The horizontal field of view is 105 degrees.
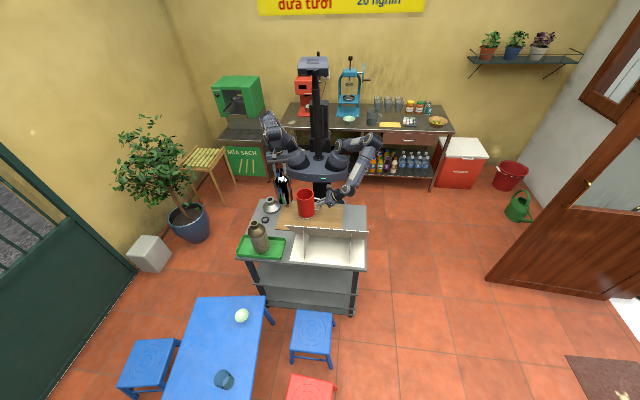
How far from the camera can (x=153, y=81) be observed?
91.55 inches

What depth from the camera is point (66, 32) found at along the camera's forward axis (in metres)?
1.609

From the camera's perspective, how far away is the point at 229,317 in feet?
4.764

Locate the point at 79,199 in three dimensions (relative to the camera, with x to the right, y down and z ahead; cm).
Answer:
(-171.8, -0.4, 175.1)

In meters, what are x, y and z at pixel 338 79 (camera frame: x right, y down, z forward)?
(0.200, -1.304, 2.652)

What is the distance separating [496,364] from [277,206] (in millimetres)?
1792

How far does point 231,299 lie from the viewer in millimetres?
1530

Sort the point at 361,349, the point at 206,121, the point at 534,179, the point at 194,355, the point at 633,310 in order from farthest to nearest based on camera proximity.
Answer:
the point at 206,121 > the point at 534,179 > the point at 633,310 > the point at 361,349 > the point at 194,355

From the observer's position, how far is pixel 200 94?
2.972 m

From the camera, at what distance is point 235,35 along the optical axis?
97.83 inches

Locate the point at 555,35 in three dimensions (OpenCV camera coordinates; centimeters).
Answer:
(208.1, -145.4, 216.7)

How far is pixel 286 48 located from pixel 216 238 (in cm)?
205.7

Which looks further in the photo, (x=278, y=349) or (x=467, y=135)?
(x=467, y=135)

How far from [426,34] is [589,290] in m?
2.487

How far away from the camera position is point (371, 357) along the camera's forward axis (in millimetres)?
1676

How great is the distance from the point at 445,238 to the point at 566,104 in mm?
1765

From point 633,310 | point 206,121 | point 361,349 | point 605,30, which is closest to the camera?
point 361,349

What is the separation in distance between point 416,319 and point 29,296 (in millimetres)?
2501

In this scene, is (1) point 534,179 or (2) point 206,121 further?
(2) point 206,121

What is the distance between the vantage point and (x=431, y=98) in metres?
2.666

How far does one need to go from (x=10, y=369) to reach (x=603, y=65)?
463.1 cm

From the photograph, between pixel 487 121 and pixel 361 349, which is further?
pixel 487 121

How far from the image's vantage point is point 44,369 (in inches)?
61.16
